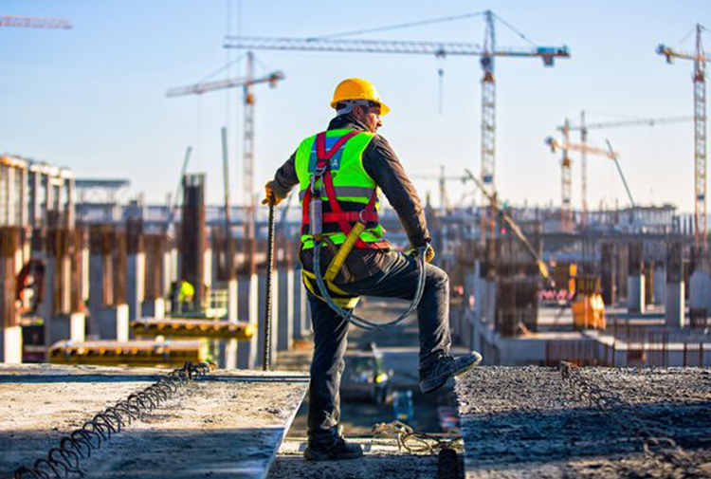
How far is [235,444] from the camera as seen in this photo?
437 cm

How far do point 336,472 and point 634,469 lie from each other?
1589mm

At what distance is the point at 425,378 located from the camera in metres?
5.06

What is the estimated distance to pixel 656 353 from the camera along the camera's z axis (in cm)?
1959

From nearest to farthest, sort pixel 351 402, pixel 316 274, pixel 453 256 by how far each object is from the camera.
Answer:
pixel 316 274
pixel 351 402
pixel 453 256

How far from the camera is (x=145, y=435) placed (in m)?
4.51

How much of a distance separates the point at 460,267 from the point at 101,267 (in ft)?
97.6

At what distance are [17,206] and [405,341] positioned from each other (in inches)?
1066

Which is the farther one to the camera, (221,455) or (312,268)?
(312,268)

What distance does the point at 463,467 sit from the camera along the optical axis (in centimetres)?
494

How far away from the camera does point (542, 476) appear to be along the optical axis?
367cm

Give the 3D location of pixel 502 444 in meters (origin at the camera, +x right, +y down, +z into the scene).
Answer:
(0.56, 0.78, 4.13)

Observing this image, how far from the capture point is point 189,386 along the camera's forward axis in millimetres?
5719

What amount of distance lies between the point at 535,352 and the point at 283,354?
1246cm

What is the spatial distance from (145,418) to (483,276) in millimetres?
26689

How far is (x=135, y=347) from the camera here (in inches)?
488

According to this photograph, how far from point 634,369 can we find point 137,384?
9.19 feet

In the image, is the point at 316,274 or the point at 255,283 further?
the point at 255,283

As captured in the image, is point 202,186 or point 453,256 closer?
point 202,186

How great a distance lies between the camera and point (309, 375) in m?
5.71

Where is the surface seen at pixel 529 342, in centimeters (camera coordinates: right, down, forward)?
(390, 232, 2433)

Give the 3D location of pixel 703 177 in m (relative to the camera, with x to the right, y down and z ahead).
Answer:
(24.96, -4.41, 77.69)

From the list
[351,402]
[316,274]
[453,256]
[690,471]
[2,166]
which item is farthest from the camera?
[453,256]
